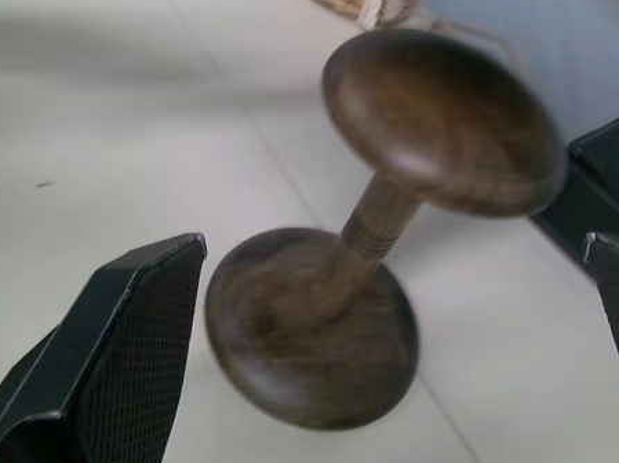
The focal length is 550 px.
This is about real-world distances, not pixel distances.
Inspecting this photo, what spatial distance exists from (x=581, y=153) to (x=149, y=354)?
20.11 inches

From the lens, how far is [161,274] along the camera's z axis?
0.080 metres

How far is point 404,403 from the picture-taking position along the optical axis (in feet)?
1.158

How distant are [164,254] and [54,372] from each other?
0.085ft

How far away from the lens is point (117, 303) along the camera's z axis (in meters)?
0.069

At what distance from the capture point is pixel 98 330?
0.066 metres

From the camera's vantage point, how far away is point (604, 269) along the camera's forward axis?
9.6 centimetres

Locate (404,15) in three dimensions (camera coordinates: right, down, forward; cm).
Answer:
(11.8, -26.8, 65.9)

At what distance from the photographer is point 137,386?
0.072 metres

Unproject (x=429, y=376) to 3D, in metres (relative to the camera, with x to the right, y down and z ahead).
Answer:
(0.080, 0.097, 0.367)

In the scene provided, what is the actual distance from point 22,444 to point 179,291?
1.37 inches

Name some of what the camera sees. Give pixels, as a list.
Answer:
- stand (432, 123)

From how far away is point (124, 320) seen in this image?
2.68 inches

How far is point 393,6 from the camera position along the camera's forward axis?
0.629 meters
